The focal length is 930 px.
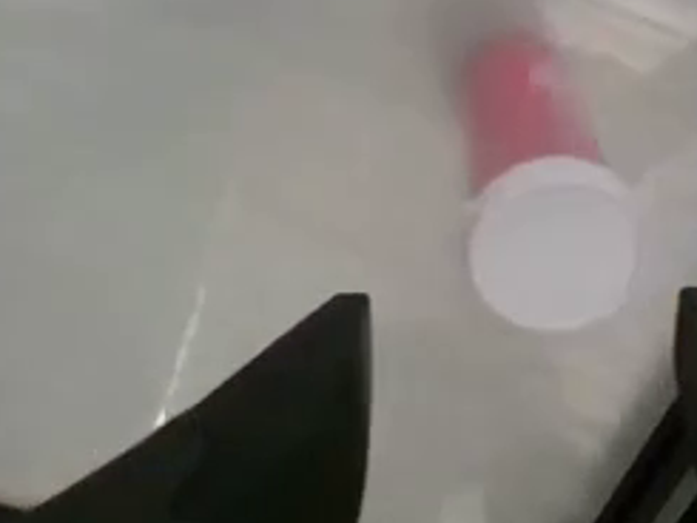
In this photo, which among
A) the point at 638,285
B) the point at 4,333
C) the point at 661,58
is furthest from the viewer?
the point at 4,333

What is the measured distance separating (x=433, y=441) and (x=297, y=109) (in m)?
0.104

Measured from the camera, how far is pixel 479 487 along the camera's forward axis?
0.264 m

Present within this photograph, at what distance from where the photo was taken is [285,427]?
0.246 feet

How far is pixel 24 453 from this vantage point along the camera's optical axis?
0.913ft

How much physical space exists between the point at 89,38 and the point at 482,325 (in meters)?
0.112

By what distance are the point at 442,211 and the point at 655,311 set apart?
0.058 m

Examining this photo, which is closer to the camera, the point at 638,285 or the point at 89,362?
the point at 638,285

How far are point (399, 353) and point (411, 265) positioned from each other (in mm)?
28

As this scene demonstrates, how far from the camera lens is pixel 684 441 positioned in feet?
0.747

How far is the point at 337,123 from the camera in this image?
0.663 feet

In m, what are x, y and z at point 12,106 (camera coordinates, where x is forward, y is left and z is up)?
(0.210, 0.073, 0.034)

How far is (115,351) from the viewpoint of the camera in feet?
0.822

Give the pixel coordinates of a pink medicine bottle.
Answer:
(530,203)

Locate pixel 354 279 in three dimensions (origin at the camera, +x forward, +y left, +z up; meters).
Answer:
(0.227, -0.002, -0.004)

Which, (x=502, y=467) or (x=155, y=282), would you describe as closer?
(x=155, y=282)

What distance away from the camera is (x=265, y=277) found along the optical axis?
0.754 feet

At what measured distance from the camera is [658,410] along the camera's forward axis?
0.239 m
